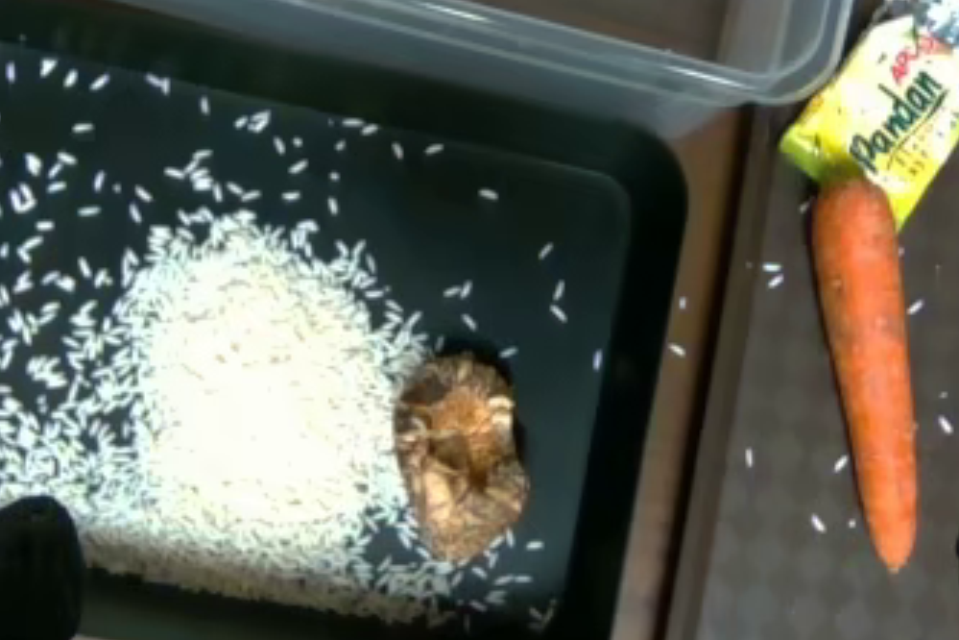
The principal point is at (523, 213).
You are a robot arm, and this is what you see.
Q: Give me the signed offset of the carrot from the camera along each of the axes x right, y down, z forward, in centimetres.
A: (11.3, 0.4, 32.1)
